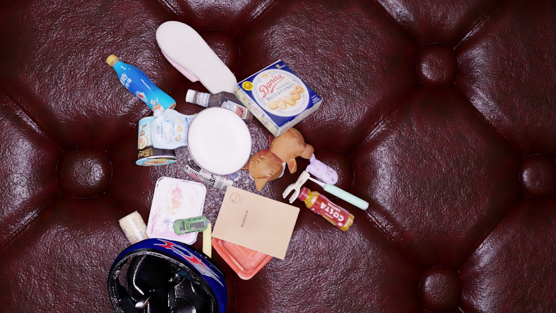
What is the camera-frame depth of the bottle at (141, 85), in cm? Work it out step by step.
Edges: (109, 56), (173, 109)
Real size parallel to the image plane ≈ 23.3 cm
Apparent size = √((173 - 109)² + (109 - 56)²) = 83 px
Focal length ≈ 400 px
Depth = focal length × real size / apparent size = 400 × 23.3 / 83 = 112.3 cm
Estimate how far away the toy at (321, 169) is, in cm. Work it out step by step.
Edges: (309, 159), (337, 181)
Real size parallel to the image plane ≈ 10.6 cm
Apparent size = √((337 - 309)² + (181 - 159)²) = 36 px
Depth = focal length × real size / apparent size = 400 × 10.6 / 36 = 117.8 cm
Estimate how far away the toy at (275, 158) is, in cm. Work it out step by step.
Edges: (253, 179), (302, 135)
Real size parallel to the image plane ≈ 18.8 cm
Apparent size = √((302 - 253)² + (179 - 135)²) = 66 px
Depth = focal length × real size / apparent size = 400 × 18.8 / 66 = 113.9 cm
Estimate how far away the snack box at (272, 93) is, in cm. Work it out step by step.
Edges: (254, 73), (301, 120)
Real size parallel to the image plane ≈ 18.8 cm
Apparent size = √((301 - 254)² + (120 - 73)²) = 66 px
Depth = focal length × real size / apparent size = 400 × 18.8 / 66 = 113.9 cm
